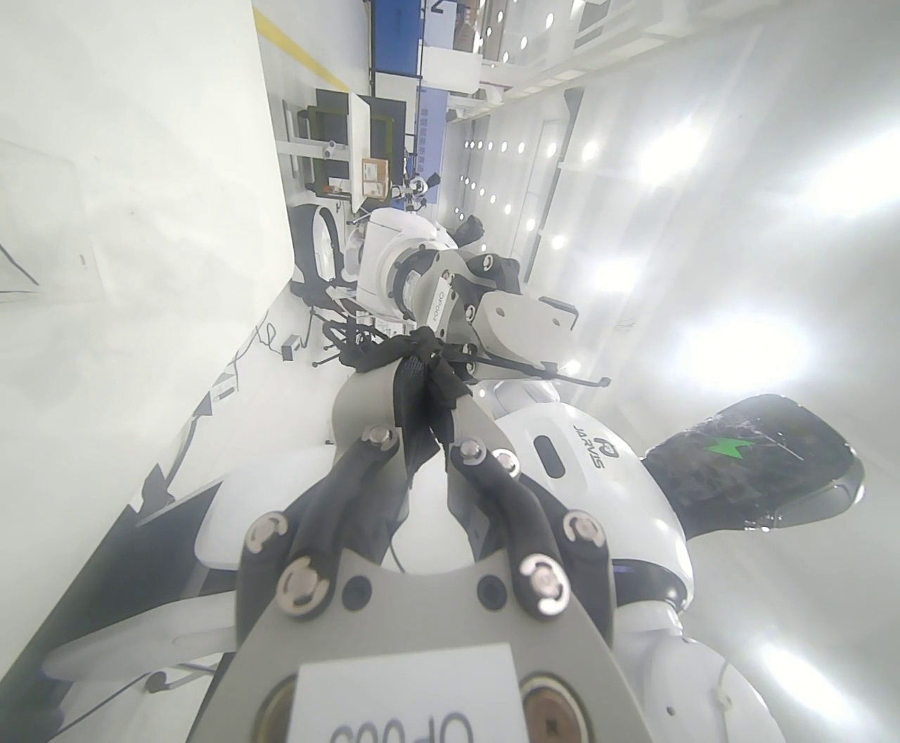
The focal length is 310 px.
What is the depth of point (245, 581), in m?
0.066
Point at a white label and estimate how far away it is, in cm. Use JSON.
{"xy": [460, 695], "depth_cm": 4.8}
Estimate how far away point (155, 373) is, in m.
0.347
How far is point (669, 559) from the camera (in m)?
0.368
